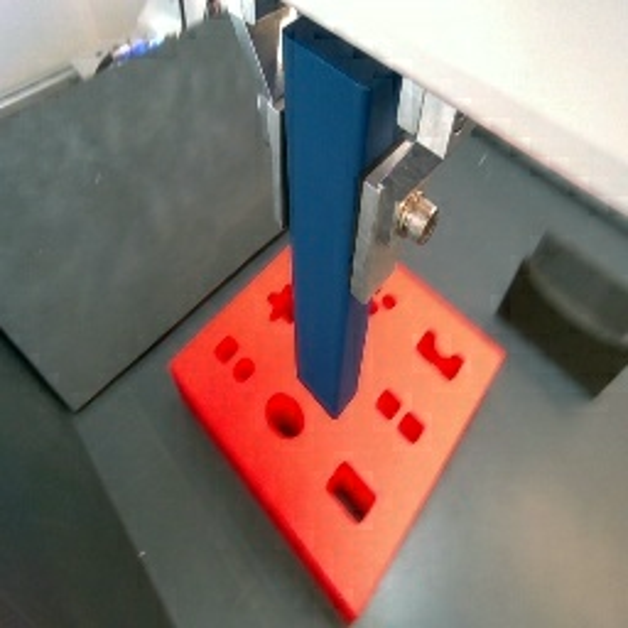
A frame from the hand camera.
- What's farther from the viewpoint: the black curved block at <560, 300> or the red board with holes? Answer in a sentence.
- The black curved block is further.
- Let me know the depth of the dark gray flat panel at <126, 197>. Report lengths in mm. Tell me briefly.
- Roughly 400 millimetres from the viewpoint.
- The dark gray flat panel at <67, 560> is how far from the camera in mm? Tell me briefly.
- Somewhere near 254 millimetres.
